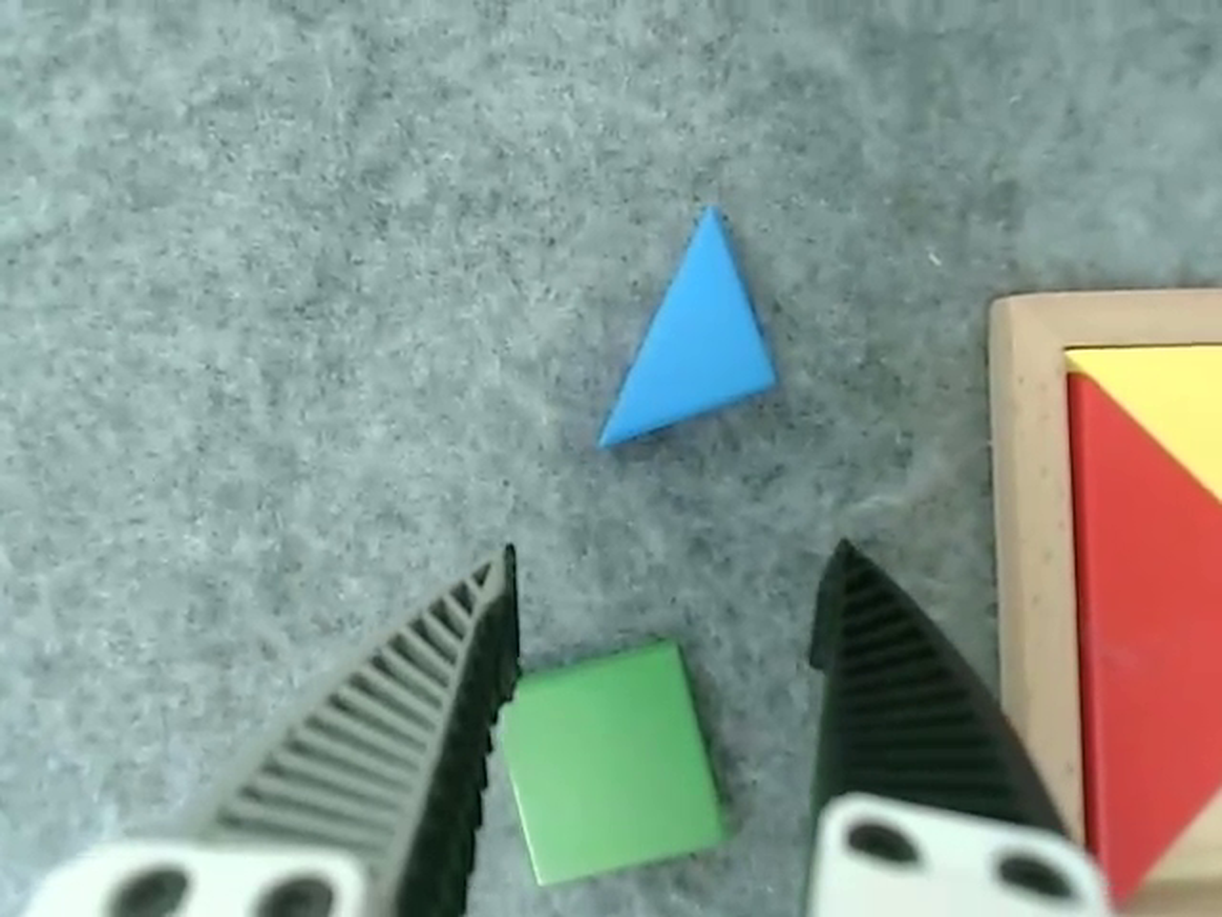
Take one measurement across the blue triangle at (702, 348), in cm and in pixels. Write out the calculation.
True span ~ 2.4 cm
Opposite edges: (649, 323), (774, 382)
Span in pixels = sqrt((774 - 649)**2 + (382 - 323)**2) = 138 px
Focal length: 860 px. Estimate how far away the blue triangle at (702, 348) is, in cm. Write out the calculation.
Depth = focal length * true span / span in pixels = 860 * 2.4 / 138 = 15.0 cm
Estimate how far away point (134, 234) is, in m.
0.16
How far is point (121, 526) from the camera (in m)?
0.16
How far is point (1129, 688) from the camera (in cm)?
15.1
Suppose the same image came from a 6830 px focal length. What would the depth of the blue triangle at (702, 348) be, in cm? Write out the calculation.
Depth = focal length * true span / span in pixels = 6830 * 2.4 / 138 = 118.8 cm
